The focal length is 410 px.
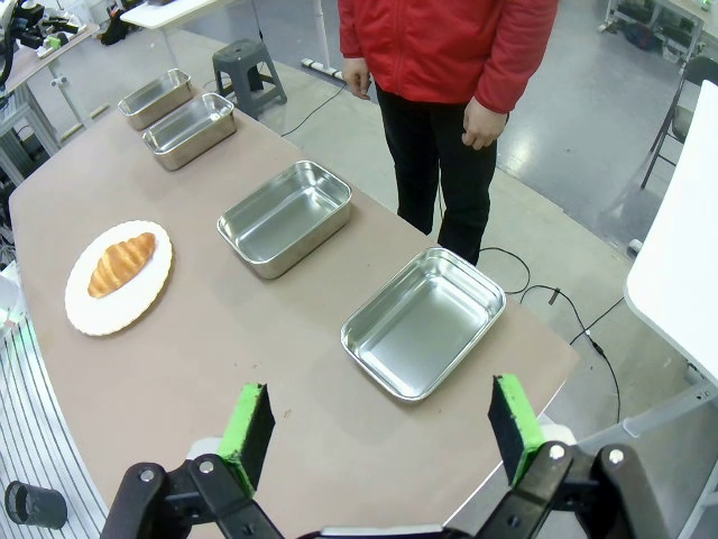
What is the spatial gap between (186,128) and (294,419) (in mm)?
666

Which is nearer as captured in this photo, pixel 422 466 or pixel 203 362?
pixel 422 466

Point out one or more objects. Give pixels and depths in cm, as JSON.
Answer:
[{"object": "bread", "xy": [121, 264], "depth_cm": 57.0}, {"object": "pan", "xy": [425, 323], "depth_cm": 51.8}]

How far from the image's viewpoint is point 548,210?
5.664 ft

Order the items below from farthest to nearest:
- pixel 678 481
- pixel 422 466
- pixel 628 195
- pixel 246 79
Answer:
pixel 246 79, pixel 628 195, pixel 678 481, pixel 422 466

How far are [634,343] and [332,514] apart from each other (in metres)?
1.445

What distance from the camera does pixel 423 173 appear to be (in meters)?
1.243

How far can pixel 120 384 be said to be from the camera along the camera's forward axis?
0.499 m

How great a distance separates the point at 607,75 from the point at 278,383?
3157 millimetres

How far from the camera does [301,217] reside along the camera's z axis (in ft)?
2.064

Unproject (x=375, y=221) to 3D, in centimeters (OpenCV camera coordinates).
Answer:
(2.4, -8.5, 61.7)

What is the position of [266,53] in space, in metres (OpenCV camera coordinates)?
(-0.542, -1.301, 2.069)

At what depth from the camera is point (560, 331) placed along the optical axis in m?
1.401

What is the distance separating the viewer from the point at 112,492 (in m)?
0.415

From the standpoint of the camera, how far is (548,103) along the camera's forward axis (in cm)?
217.7

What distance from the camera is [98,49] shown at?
364.5 cm

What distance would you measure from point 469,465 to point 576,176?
1.875 metres

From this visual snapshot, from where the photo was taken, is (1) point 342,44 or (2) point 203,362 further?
(1) point 342,44
